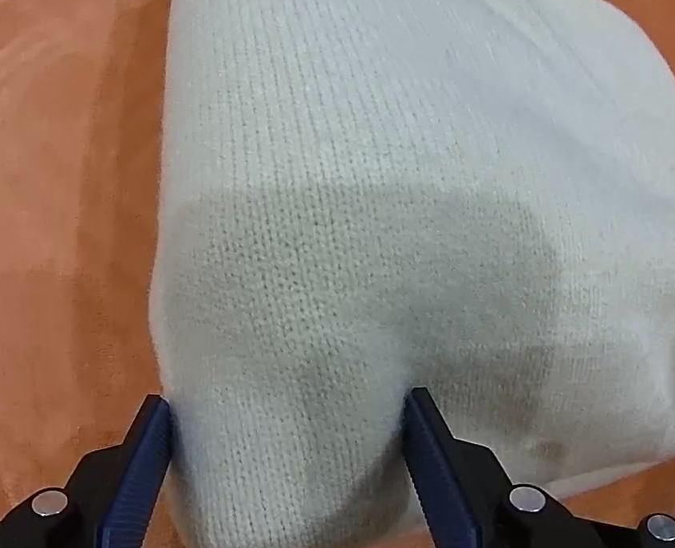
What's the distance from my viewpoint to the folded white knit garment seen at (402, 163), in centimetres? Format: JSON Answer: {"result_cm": 11.7}
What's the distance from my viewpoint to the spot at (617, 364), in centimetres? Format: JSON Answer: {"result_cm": 13.5}
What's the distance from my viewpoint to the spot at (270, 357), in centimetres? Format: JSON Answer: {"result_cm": 10.4}
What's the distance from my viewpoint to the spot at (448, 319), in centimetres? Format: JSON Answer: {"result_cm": 11.8}
